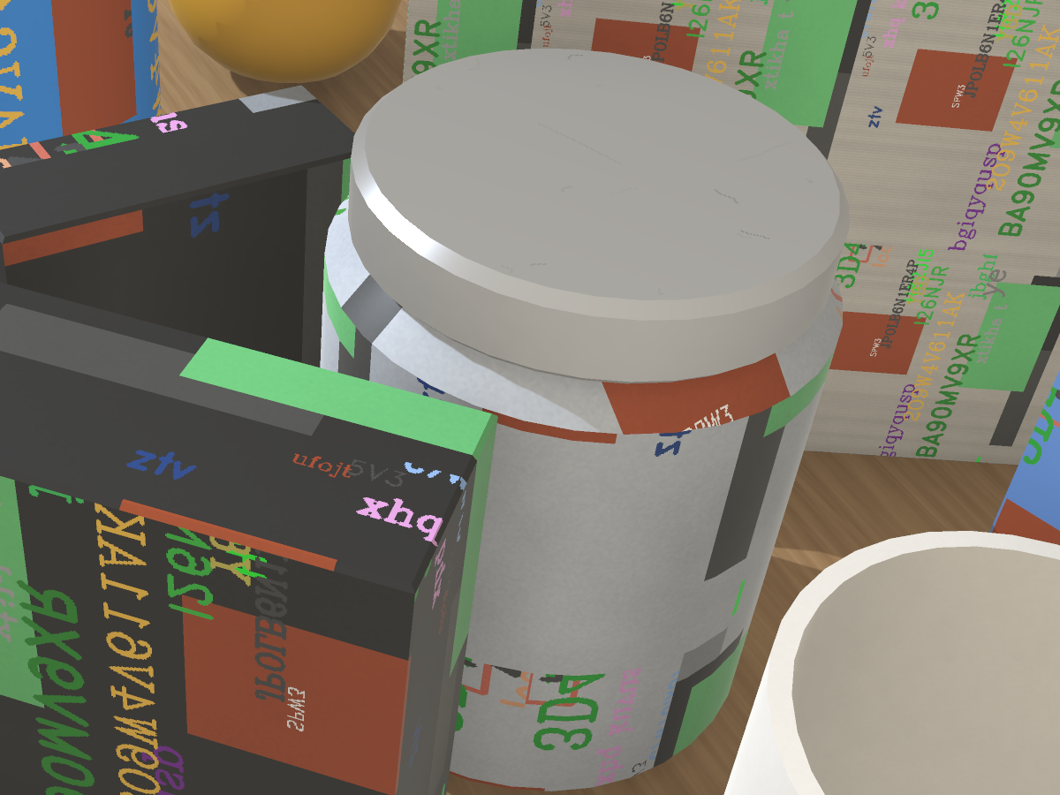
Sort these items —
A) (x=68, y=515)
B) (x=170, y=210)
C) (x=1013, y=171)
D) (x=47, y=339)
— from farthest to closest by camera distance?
1. (x=1013, y=171)
2. (x=170, y=210)
3. (x=47, y=339)
4. (x=68, y=515)

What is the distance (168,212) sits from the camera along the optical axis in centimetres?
27.1

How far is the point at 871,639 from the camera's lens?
213mm

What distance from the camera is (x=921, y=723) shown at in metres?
0.228

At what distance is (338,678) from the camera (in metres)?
0.202

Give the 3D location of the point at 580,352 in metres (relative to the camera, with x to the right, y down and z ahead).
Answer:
(0.007, -0.006, 0.214)

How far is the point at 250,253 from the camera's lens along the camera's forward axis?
288 millimetres

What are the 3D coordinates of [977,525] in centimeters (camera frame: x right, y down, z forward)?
(10.4, 3.0, 35.1)

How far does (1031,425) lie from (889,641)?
0.538 ft

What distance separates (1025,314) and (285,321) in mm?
164

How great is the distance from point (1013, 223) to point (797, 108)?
2.26 inches

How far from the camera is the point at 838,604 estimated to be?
20.0cm

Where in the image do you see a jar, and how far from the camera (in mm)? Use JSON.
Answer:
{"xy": [603, 372], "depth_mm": 216}

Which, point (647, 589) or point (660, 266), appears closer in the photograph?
point (660, 266)

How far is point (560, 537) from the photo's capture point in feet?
0.761

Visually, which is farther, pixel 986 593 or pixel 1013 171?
pixel 1013 171

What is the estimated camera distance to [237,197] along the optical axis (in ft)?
0.913
